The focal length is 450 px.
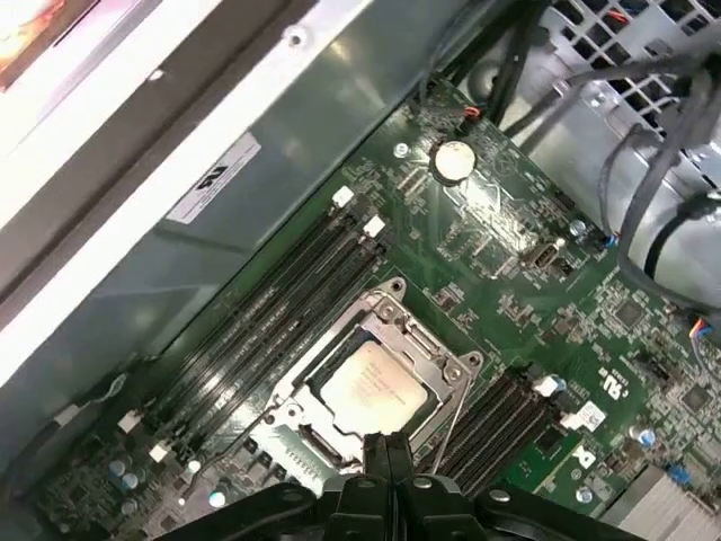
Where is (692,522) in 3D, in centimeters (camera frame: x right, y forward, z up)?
(17.0, 22.6, -12.6)

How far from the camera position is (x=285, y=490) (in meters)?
0.106

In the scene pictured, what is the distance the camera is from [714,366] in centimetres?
23.5

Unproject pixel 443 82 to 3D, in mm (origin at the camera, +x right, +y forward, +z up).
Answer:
(43, 226, 98)

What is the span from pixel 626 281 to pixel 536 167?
77 mm

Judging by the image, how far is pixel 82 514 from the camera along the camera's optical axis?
0.739ft

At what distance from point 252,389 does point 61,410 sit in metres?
0.082

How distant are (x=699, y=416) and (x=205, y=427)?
258mm

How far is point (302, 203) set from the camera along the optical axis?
0.726ft

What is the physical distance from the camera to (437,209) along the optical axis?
0.760ft

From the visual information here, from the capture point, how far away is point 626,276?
9.22 inches

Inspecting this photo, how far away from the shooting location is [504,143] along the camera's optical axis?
9.18 inches

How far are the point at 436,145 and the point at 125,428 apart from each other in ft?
0.704

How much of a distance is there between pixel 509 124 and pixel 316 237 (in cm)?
12.5

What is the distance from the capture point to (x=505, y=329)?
9.14 inches

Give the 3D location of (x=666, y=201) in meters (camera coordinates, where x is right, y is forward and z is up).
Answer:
(0.171, 0.246, 0.041)

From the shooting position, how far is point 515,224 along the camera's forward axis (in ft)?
0.764

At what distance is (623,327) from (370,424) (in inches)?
5.61
